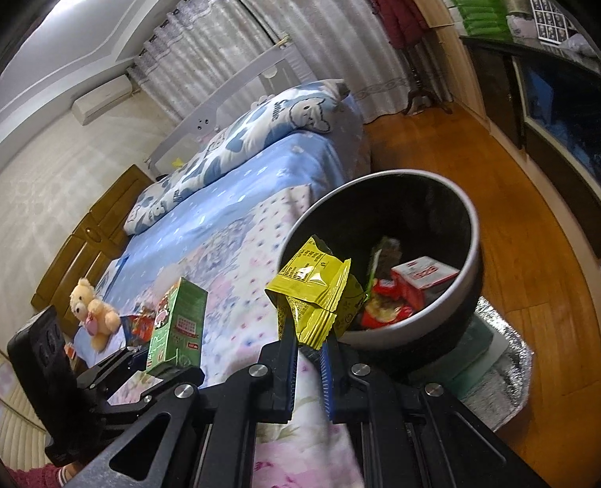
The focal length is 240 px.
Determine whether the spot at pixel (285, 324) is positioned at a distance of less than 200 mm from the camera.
Yes
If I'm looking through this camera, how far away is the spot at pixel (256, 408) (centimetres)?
Approximately 6.1 cm
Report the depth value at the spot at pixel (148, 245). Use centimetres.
Approximately 126.1 cm
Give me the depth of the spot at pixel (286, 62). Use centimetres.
Approximately 125.9 cm
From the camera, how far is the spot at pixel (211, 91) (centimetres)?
Approximately 210.0 cm
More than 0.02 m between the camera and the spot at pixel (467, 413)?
Yes
